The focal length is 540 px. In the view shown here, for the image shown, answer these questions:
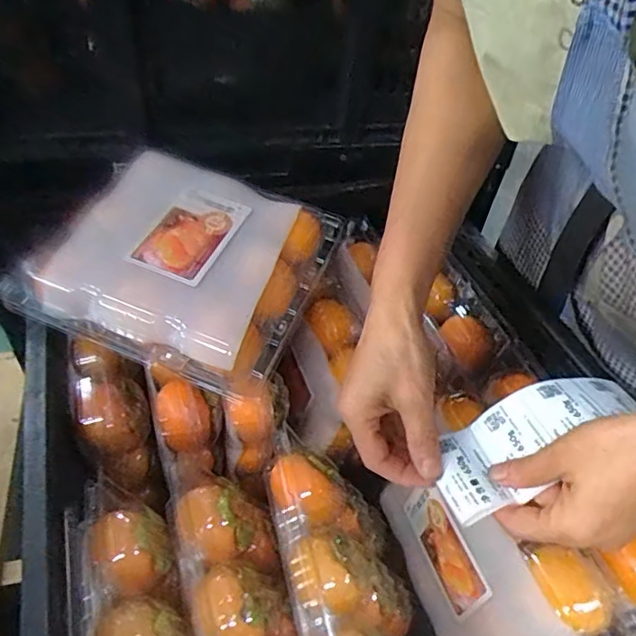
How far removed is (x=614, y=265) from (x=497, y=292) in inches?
5.16

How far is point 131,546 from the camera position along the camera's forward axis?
0.335m

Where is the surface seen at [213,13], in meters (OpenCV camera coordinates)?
(-0.088, -0.256, 0.458)

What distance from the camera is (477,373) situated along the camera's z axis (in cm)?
45.1

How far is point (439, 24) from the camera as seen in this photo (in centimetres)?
36.3

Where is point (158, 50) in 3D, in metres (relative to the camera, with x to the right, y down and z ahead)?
(-0.131, -0.220, 0.445)

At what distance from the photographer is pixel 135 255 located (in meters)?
0.397

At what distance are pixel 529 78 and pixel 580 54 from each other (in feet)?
0.138

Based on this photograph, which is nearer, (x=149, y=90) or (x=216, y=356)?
(x=216, y=356)

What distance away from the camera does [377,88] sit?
0.535 meters

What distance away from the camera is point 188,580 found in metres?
0.348

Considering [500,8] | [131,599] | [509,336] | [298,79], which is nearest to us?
[500,8]

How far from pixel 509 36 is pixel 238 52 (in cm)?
29.3

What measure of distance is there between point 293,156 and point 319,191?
0.044 m

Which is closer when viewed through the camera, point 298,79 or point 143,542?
point 143,542

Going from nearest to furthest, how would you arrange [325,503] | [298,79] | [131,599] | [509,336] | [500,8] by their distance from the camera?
[500,8] → [131,599] → [325,503] → [509,336] → [298,79]

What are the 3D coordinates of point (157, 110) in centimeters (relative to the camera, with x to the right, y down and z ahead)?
(-14.0, -18.0, 47.0)

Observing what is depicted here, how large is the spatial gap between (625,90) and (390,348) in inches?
7.46

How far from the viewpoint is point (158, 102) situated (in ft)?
1.536

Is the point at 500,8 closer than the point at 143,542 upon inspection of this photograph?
Yes

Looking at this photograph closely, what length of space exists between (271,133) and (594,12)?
0.357m

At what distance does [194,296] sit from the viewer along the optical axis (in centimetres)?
37.9

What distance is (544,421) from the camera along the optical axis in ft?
1.134
